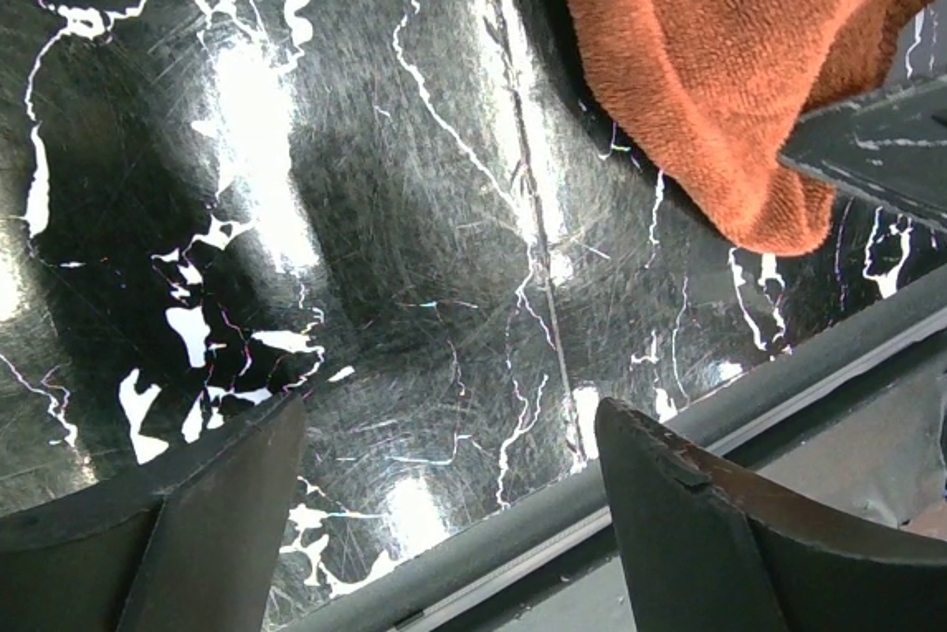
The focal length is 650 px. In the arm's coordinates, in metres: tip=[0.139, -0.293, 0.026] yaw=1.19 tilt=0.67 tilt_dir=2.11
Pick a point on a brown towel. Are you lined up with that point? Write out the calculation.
Brown towel: at (714, 33)
Where the gripper would land, going straight down: (416, 385)
Offset right in the picture ≈ 0.061 m
Offset up in the picture ≈ 0.084 m
Picture right, in the arm's axes = (cos(yaw), sin(yaw)) = (cos(1.19), sin(1.19)) = (0.372, 0.928)
Picture up, in the arm's axes = (-sin(yaw), cos(yaw)) = (-0.928, 0.372)
Move = offset right × picture right + offset up × picture up = 0.061 × (0.372, 0.928) + 0.084 × (-0.928, 0.372) = (-0.055, 0.088) m
New position = tip + move = (0.139, -0.293) + (-0.055, 0.088) = (0.084, -0.205) m
Length of the move = √((-0.055)² + 0.088²) = 0.104 m
Lined up (within 0.02 m)? 0.104 ≥ 0.02, so no
